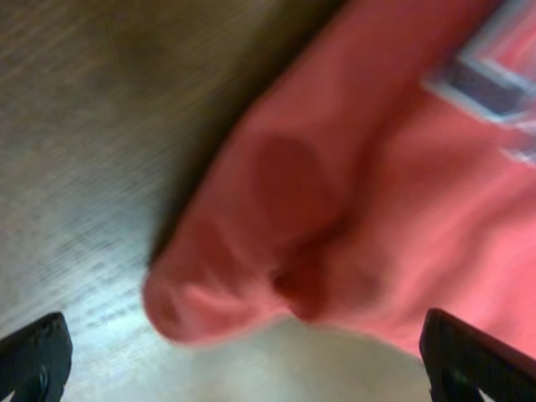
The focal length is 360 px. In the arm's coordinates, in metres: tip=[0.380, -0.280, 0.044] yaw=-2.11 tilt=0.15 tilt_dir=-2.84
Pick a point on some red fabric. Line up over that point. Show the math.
Red fabric: pixel (367, 218)
Going straight down, the gripper lands at: (232, 228)
Offset right in the picture ≈ 0.050 m
Offset up in the picture ≈ 0.004 m
Picture right, in the arm's axes = (cos(yaw), sin(yaw)) = (cos(-2.11), sin(-2.11)) = (-0.513, -0.858)
Picture up, in the arm's axes = (-sin(yaw), cos(yaw)) = (0.858, -0.513)
Move = offset right × picture right + offset up × picture up = 0.050 × (-0.513, -0.858) + 0.004 × (0.858, -0.513) = (-0.022, -0.045) m
New position = tip + move = (0.380, -0.280) + (-0.022, -0.045) = (0.358, -0.325) m
Length of the move = √((-0.022)² + (-0.045)²) = 0.050 m
Lined up before moving (within 0.02 m)? 0.050 ≥ 0.02, so no
